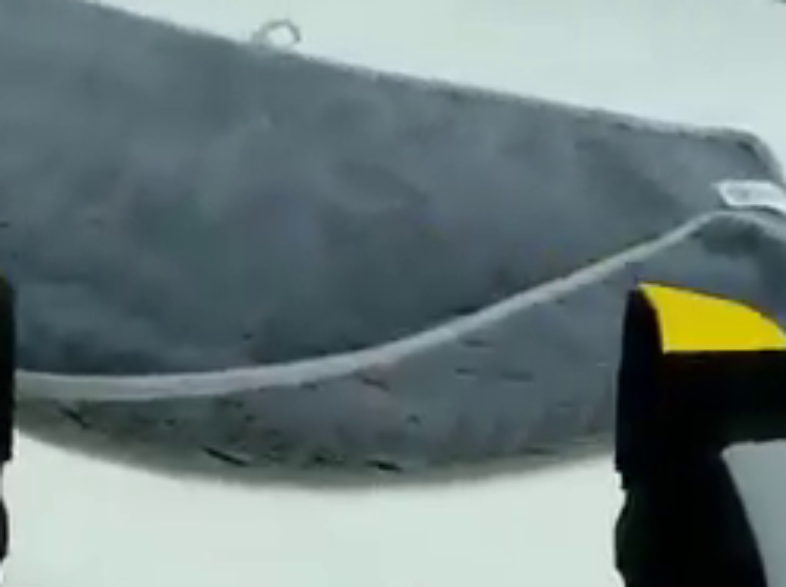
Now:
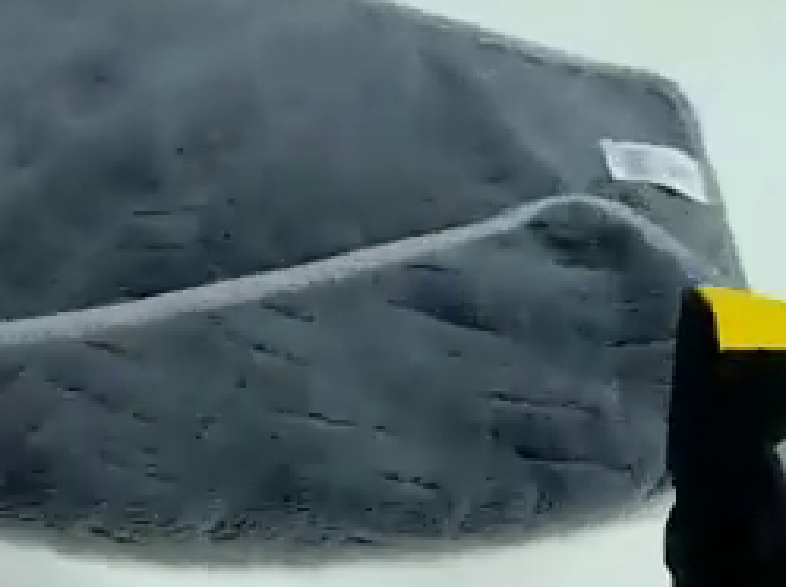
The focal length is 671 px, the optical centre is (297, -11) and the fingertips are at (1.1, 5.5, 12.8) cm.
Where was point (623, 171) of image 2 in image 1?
[735, 201]
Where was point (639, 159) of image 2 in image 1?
[743, 191]
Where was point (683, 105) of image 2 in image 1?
[765, 152]
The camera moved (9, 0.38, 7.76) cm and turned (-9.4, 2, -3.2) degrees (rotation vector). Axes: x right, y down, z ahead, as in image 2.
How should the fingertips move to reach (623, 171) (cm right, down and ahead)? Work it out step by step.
Same point in image 1: (735, 201)
Lens distortion: too large to triangulate
Depth ≈ 24.8 cm
Right of the camera ≈ 13.5 cm
Down from the camera ≈ 7.6 cm
From the fingertips = (right, down, depth) − fingertips = (13.5, 7.6, 24.8) − (1.1, 5.5, 12.8) = (12.4, 2.1, 12.0) cm
Between the fingers? no
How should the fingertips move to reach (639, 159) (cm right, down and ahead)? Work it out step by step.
Same point in image 1: (743, 191)
Lens distortion: too large to triangulate
Depth ≈ 25.6 cm
Right of the camera ≈ 14.7 cm
Down from the camera ≈ 7.3 cm
From the fingertips = (right, down, depth) − fingertips = (14.7, 7.3, 25.6) − (1.1, 5.5, 12.8) = (13.6, 1.8, 12.8) cm
Between the fingers? no
